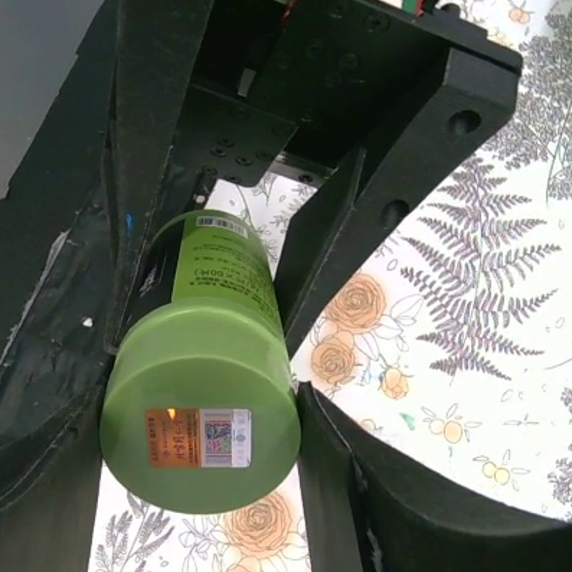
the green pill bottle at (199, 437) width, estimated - 44 millimeters
